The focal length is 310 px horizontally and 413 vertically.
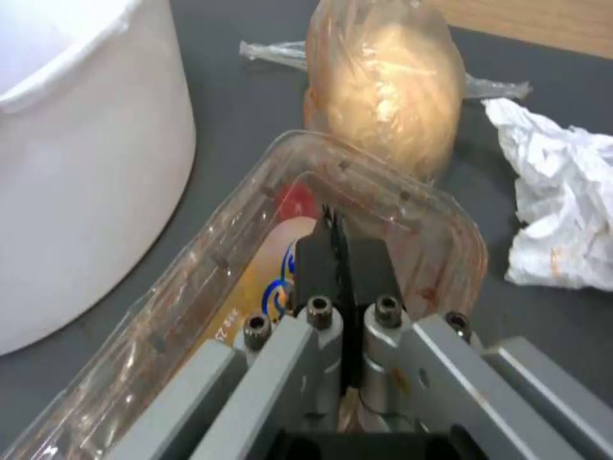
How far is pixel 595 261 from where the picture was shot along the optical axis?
131 millimetres

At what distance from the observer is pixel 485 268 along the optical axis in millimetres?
151

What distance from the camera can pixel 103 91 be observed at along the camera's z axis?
12.8cm

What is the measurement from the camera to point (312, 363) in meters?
0.082

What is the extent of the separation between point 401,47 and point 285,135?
3.47 inches

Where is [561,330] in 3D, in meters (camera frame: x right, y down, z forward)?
(0.109, 0.033, 0.134)

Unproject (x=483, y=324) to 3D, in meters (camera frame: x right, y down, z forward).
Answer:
(0.079, 0.033, 0.139)

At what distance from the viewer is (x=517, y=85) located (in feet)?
0.649

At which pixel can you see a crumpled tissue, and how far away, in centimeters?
(562, 206), 13.4 centimeters

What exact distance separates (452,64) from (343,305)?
127 mm

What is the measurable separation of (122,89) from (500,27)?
281mm

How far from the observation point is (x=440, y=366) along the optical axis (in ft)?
0.233

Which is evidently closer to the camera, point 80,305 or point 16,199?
point 16,199

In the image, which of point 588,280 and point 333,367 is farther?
point 588,280

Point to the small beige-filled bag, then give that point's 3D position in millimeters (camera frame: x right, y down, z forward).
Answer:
[384, 103], at (38, -48, 159)

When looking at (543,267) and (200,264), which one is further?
(200,264)

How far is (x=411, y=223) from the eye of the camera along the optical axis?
0.543 ft

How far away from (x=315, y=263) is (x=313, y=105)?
4.17 inches

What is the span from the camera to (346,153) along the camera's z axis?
17.7 cm

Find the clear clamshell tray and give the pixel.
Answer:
(211, 282)
